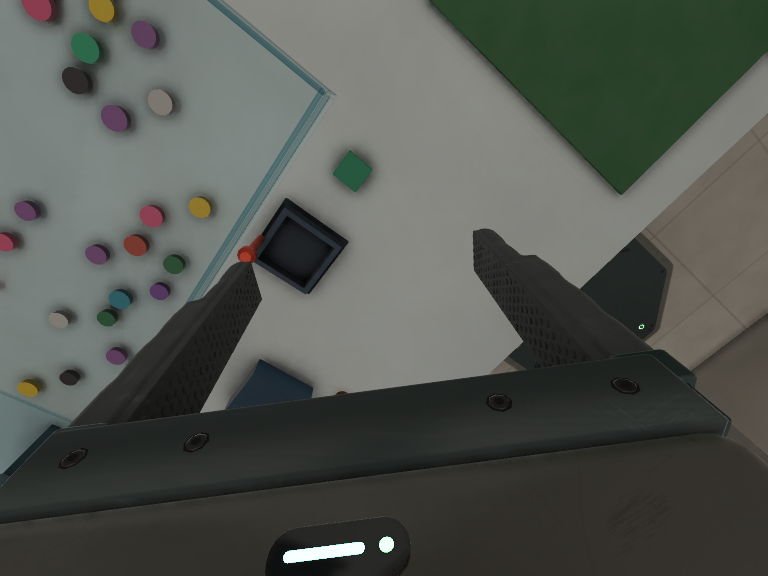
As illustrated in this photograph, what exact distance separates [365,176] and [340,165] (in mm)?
33

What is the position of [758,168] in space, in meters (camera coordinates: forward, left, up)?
(1.241, -1.244, 0.397)

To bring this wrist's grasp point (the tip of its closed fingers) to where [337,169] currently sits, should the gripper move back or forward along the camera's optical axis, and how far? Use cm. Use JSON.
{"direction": "forward", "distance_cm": 24.9}

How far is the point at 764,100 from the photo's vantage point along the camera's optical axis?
1.510 ft

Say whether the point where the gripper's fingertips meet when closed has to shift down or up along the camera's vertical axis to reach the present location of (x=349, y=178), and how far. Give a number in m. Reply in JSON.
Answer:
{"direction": "up", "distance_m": 0.123}

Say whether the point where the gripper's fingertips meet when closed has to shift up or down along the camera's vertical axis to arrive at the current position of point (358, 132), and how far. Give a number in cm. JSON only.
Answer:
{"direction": "up", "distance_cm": 17.7}

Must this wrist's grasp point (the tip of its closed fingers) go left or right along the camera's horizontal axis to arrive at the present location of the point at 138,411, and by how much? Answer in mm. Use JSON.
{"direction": "left", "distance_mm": 56}

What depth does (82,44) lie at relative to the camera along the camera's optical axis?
1.288ft

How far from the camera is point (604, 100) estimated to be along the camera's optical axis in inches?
17.50

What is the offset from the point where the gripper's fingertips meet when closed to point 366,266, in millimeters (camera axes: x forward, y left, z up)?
(322, 14, 18)

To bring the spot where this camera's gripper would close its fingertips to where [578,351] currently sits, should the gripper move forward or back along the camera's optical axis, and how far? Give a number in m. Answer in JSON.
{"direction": "back", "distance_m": 0.105}

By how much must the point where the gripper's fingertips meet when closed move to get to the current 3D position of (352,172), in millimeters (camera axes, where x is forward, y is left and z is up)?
(251, 28, 129)

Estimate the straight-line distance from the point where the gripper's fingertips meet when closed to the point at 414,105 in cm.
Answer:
31.7

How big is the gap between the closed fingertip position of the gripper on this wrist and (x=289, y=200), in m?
0.31

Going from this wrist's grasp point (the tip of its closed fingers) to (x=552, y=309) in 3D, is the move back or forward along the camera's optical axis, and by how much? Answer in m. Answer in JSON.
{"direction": "back", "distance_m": 0.088}

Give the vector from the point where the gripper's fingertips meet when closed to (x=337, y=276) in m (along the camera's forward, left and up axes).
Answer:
(0.326, 0.056, 0.004)

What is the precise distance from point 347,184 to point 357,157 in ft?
0.11

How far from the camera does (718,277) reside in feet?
4.63

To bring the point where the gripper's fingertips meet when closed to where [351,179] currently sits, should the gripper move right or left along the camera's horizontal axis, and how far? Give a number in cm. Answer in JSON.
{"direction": "left", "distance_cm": 2.9}
